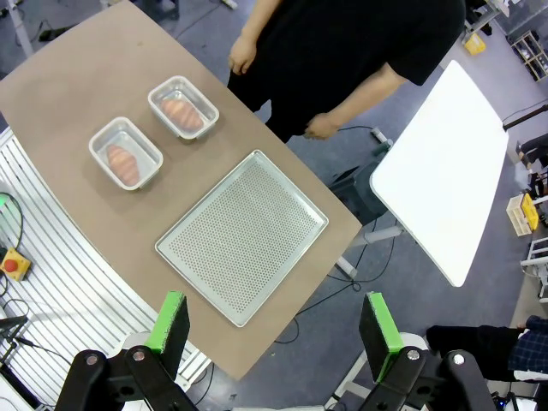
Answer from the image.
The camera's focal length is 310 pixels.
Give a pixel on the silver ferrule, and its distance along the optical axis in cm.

I can't spot any silver ferrule.

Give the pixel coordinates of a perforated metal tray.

column 242, row 235

